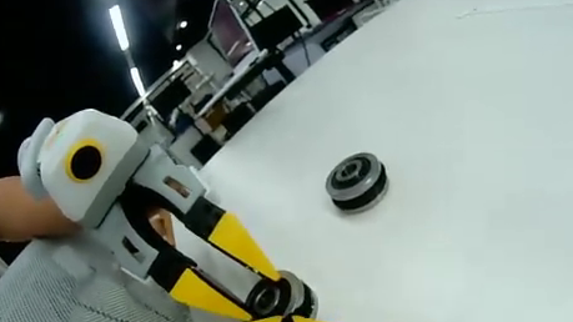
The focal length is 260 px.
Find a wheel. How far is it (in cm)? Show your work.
Pixel: (358, 182)
Edge pixels: (335, 205), (379, 161)
Span in the image = √((379 − 335)² + (205 − 161)²) = 62 px
Physical span ≈ 4.1 cm
Distance from the camera = focal length × physical span / span in the image = 260 × 4.1 / 62 = 17.2 cm
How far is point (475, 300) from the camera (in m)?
0.083
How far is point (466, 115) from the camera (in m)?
0.164
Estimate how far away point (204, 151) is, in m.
3.431
